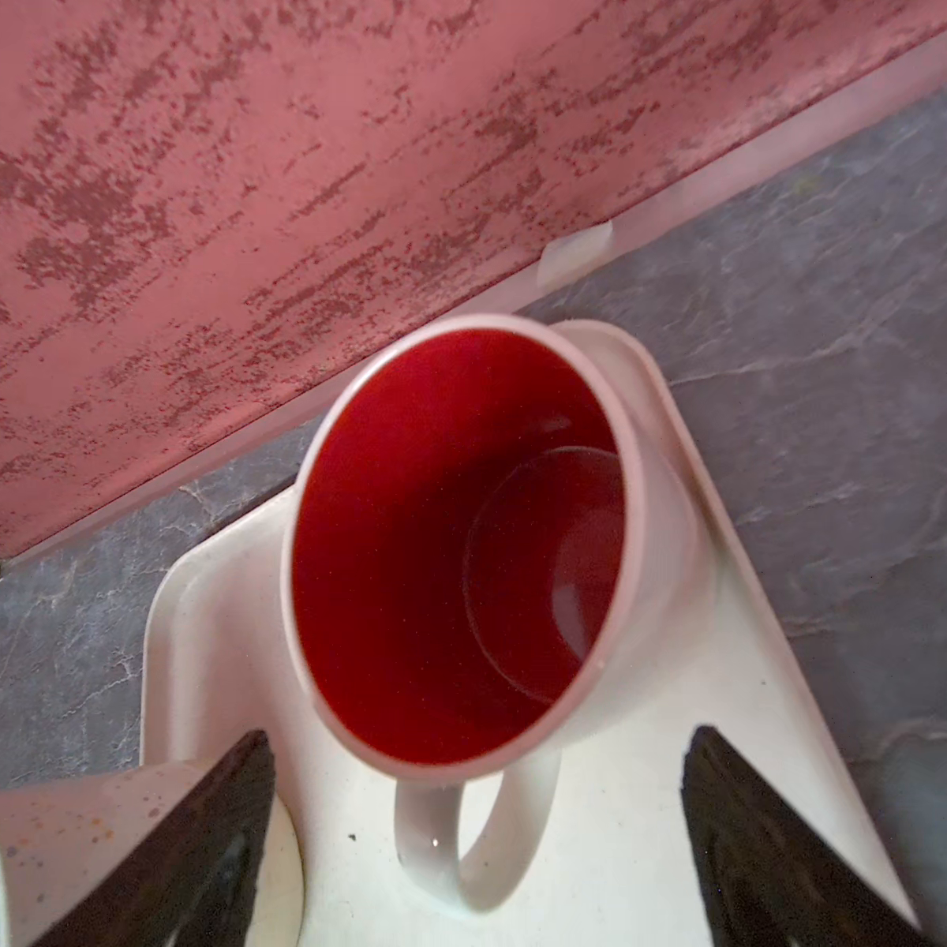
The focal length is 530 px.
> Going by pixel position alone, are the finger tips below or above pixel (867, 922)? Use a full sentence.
The finger tips appear above pixel (867, 922) in the shot.
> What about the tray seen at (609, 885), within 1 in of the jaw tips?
No.
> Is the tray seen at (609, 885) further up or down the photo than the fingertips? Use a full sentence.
In the photo, the tray seen at (609, 885) appears further down.
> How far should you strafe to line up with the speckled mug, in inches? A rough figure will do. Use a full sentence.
The off-center distance of the speckled mug from the gripper centerline is 4 in left.
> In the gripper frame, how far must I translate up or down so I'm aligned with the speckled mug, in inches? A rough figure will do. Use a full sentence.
According to the wrist camera, the speckled mug sits relative to the claw's center line at 2 in down.
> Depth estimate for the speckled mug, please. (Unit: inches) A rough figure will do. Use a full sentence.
In this image, the depth of the speckled mug is roughly 5 in.
